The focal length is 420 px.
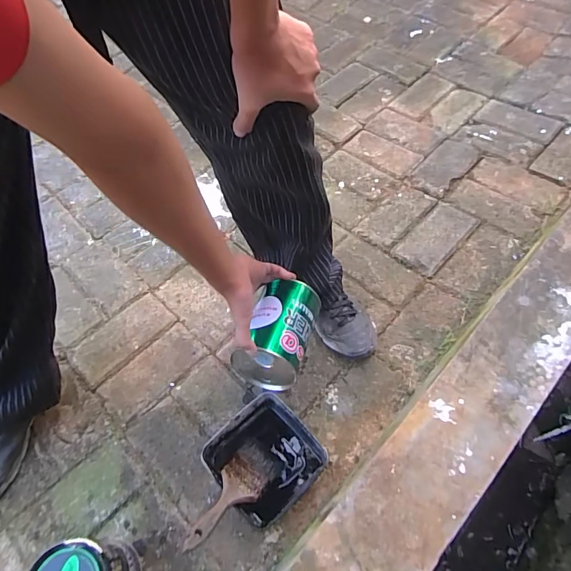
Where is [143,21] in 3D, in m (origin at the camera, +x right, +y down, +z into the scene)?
(-0.141, -0.261, 0.420)

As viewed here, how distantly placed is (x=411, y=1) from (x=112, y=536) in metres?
1.799

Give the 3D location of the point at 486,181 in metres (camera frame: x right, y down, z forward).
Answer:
(0.494, -0.254, 1.042)

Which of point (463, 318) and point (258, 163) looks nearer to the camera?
point (258, 163)

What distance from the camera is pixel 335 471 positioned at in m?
0.715

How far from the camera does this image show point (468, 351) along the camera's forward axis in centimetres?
64.3

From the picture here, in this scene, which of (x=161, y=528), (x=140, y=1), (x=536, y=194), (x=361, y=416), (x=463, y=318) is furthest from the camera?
(x=536, y=194)

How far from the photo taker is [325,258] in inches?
30.28

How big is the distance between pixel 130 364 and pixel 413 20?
1433 mm

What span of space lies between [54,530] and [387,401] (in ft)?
1.939

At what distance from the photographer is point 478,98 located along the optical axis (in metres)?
1.232

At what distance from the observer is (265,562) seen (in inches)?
25.43

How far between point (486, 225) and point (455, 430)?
0.549 meters

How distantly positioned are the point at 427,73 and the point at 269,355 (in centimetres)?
113.9

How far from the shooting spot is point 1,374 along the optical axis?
0.635m

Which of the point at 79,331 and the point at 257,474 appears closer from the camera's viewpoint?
the point at 257,474

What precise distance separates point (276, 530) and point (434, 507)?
0.262m

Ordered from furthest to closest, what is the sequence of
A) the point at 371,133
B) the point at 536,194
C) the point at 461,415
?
the point at 371,133 → the point at 536,194 → the point at 461,415

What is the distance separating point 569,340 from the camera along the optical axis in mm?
635

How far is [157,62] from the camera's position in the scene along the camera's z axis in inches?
17.52

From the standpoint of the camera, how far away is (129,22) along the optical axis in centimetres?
41.9

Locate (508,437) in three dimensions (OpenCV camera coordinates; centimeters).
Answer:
(30.1, 20.5, 57.4)

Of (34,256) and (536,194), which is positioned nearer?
(34,256)
